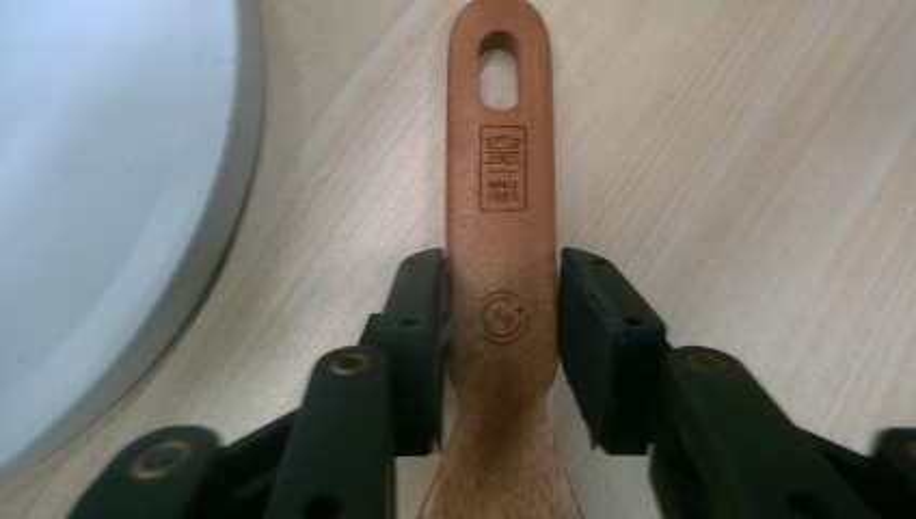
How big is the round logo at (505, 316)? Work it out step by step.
True size ≈ 1.0 cm
Edges: (505, 290), (505, 342)
Size in the image = 342 − 290 = 52 px
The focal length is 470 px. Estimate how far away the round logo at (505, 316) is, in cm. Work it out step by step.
Distance from the camera = focal length × true size ÷ size in the image = 470 × 1.0 ÷ 52 = 9.0 cm
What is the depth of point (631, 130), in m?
0.12
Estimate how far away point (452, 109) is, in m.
0.10
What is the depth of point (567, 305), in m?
0.09
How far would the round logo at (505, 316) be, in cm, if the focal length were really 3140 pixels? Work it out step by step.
Distance from the camera = focal length × true size ÷ size in the image = 3140 × 1.0 ÷ 52 = 60.4 cm
